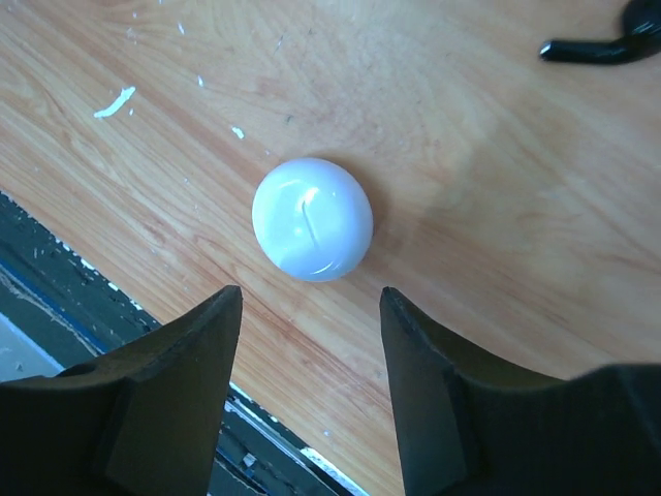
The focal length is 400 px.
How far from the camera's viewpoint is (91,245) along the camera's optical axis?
0.243 metres

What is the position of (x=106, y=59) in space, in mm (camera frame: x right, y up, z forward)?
(-102, 86, 184)

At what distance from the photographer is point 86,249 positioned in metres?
0.247

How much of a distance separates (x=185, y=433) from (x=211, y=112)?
13.0cm

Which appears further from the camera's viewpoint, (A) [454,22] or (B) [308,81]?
(B) [308,81]

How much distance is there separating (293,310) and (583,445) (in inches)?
6.37

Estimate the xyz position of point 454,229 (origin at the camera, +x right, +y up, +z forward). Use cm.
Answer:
(4.7, 0.6, 14.9)

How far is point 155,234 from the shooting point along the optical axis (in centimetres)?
21.6

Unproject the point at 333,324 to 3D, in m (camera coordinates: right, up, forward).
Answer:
(0.003, -0.038, 0.190)

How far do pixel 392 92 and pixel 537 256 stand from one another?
0.077m

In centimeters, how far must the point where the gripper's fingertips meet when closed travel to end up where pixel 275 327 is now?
6.4

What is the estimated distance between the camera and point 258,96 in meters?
0.160

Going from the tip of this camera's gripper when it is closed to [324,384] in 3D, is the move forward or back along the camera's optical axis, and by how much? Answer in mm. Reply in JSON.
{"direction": "forward", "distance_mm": 58}

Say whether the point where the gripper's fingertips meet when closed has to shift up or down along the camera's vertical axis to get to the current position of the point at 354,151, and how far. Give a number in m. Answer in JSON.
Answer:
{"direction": "up", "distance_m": 0.055}

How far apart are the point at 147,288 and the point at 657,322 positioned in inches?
9.47

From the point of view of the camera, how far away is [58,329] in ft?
0.964

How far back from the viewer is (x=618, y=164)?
12.1cm

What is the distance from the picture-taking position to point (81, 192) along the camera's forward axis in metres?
0.228

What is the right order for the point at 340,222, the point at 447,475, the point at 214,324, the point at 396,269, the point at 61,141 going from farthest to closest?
the point at 61,141 → the point at 396,269 → the point at 340,222 → the point at 214,324 → the point at 447,475

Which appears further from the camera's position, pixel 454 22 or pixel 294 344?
pixel 294 344

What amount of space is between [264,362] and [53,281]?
17.1 centimetres

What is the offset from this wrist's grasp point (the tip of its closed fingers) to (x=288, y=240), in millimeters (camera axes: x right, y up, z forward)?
(-8, 21, 5)

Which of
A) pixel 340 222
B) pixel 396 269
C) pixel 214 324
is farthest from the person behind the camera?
pixel 396 269

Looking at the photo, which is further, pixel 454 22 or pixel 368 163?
pixel 368 163

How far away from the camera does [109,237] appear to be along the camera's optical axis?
23.3cm

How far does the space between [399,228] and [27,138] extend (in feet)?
0.725

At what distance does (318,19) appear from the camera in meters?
0.140
